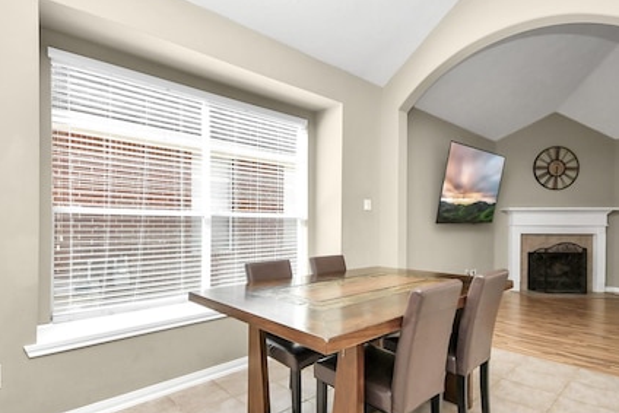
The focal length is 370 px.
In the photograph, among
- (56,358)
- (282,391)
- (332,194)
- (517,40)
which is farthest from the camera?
(517,40)

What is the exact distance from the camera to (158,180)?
268 cm

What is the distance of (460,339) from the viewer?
193 cm

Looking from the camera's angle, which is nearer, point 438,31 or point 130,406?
point 130,406

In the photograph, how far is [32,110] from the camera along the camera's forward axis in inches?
73.3

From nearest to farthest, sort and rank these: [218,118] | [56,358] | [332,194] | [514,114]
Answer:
[56,358]
[218,118]
[332,194]
[514,114]

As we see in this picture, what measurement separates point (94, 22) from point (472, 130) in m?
5.57

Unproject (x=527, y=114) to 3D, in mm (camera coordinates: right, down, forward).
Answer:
(3433, -1444, 6365)

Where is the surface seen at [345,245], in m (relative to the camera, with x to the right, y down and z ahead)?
(0.33, 0.40, 3.69)

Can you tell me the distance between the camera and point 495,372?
292 cm

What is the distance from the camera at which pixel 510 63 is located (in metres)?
4.81

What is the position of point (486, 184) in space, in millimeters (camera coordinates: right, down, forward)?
(2666, -312, 5979)

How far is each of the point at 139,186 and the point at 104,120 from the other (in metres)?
0.49

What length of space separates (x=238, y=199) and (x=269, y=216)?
1.21 feet

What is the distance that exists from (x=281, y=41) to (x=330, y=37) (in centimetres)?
46

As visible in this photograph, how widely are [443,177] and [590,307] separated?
2.60m

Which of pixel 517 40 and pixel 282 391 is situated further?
pixel 517 40

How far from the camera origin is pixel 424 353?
5.16 ft

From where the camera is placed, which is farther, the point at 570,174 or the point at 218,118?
the point at 570,174

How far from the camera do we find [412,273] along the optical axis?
2.85m

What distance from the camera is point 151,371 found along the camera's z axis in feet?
7.48

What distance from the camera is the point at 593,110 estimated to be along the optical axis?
631 cm

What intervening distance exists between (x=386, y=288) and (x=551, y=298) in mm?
4980
